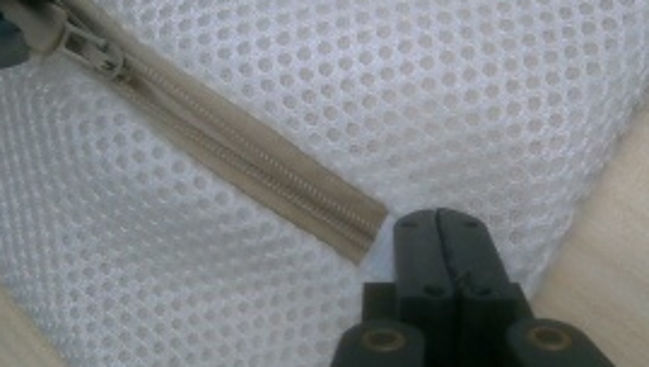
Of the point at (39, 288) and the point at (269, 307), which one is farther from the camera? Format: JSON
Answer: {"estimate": "point at (39, 288)"}
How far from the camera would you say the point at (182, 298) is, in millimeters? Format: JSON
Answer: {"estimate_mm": 126}
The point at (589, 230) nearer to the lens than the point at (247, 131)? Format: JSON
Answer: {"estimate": true}
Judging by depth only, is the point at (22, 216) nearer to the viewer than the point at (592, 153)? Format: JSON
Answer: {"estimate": false}
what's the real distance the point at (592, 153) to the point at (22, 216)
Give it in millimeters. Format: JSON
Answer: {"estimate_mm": 139}
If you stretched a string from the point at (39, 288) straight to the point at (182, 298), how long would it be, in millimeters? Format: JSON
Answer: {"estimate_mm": 40}
